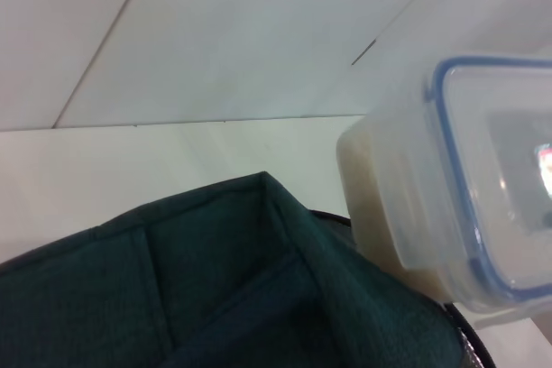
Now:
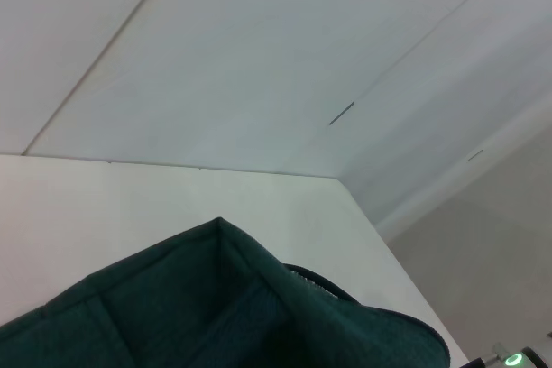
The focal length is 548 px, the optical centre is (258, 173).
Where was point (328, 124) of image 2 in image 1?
[350, 64]
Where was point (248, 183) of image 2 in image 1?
[273, 130]
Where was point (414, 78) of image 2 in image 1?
[437, 9]
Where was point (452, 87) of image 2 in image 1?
[481, 13]
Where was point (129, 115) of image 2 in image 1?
[146, 80]
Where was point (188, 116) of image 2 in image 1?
[205, 75]
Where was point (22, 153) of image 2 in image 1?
[52, 126]
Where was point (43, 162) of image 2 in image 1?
[73, 132]
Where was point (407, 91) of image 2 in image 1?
[431, 23]
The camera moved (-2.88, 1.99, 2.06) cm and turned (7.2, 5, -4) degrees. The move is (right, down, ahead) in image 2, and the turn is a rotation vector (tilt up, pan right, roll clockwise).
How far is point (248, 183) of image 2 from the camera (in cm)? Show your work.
In image 1: (273, 130)
Lens distortion: small
With the camera's turn undone = (273, 130) rotated by (-7.2, -5, 4) degrees = (226, 198)
Parallax in x = 226 - 248 = -22 px
Pixels from centre = 226 - 258 = -32 px
Depth = (focal length · move right - pixels from centre · move ahead) / parallax = (548 · (-2.88) - (-32) · 2.06) / (-22) = (-1578.24 - (-65.92)) / (-22) = -1512.32 / (-22) = 68.7 cm
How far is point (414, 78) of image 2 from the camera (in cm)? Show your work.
In image 1: (437, 9)
Lens distortion: small
With the camera's turn undone = (437, 9) rotated by (-7.2, -5, 4) degrees = (389, 95)
Parallax in x = 389 - 414 = -25 px
Pixels from centre = 389 - 258 = 131 px
Depth = (focal length · move right - pixels from centre · move ahead) / parallax = (548 · (-2.88) - 131 · 2.06) / (-25) = (-1578.24 - 269.86) / (-25) = -1848.1 / (-25) = 73.9 cm
